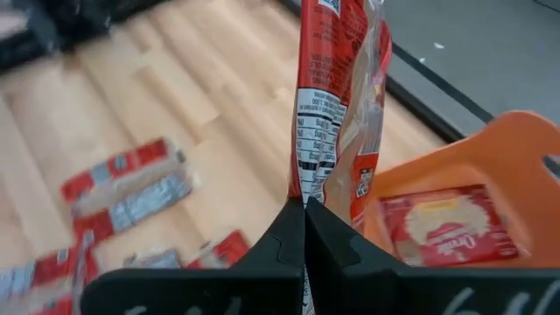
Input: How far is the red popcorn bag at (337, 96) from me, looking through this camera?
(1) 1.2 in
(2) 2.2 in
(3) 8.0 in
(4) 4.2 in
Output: 4
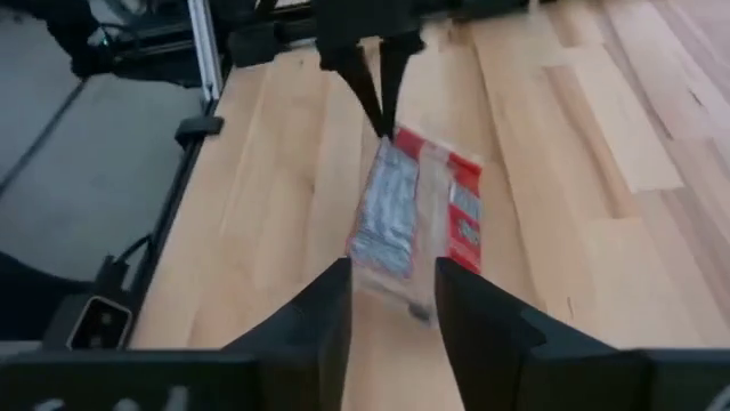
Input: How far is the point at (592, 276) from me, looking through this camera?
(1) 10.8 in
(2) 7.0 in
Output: 1
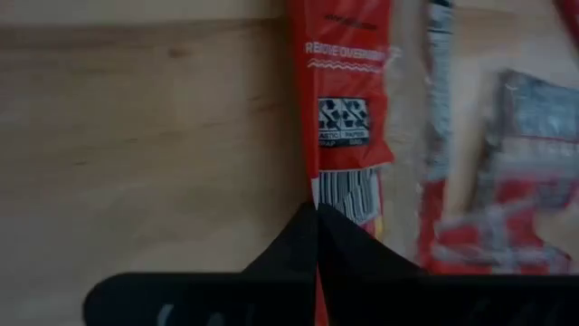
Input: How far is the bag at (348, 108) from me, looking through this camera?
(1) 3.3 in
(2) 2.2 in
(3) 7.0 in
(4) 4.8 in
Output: 4
